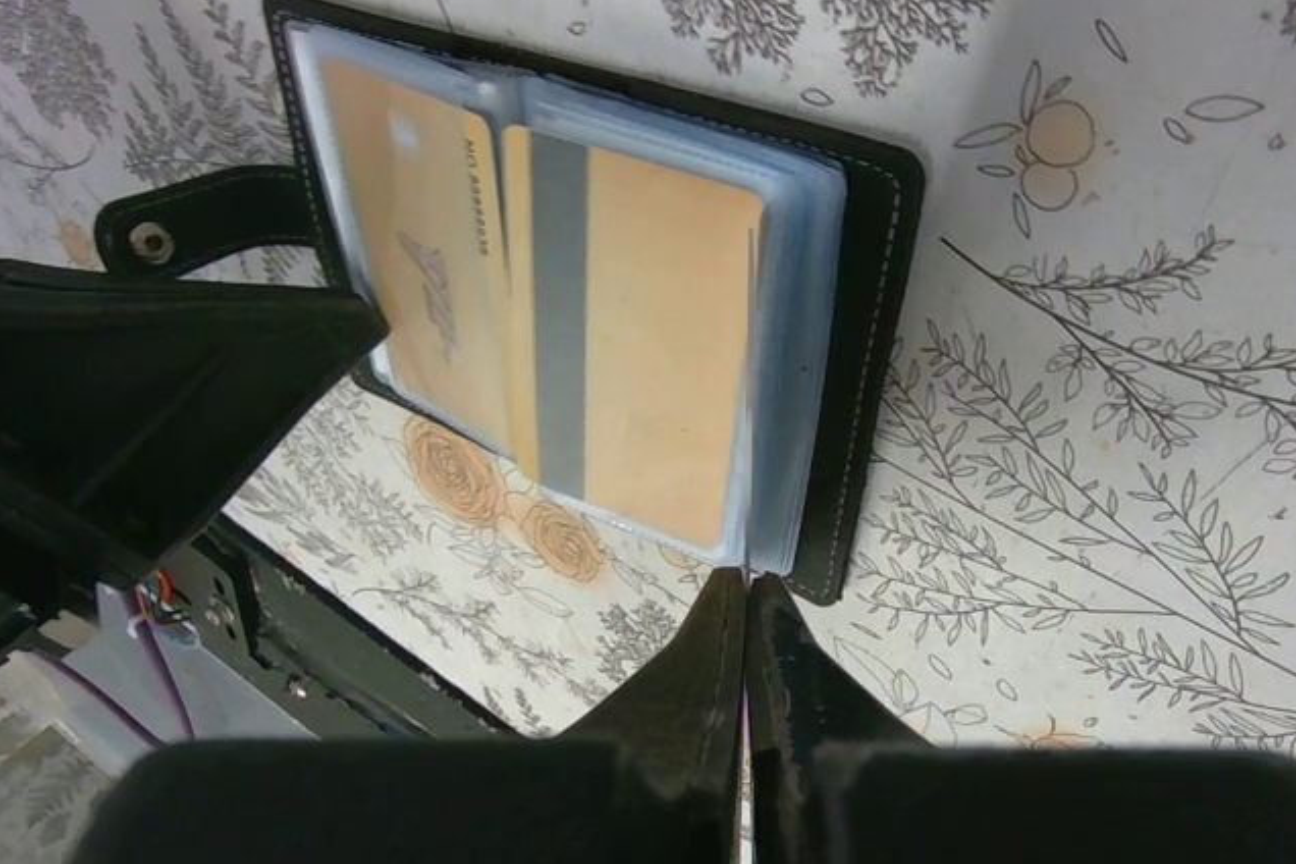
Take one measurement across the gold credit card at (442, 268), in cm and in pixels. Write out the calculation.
Real span ≈ 8.5 cm
Edge pixels: (401, 85), (480, 437)
Span in the image = √((480 - 401)² + (437 - 85)²) = 361 px
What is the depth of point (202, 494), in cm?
21.0
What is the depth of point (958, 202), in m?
0.145
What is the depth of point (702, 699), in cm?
9.0
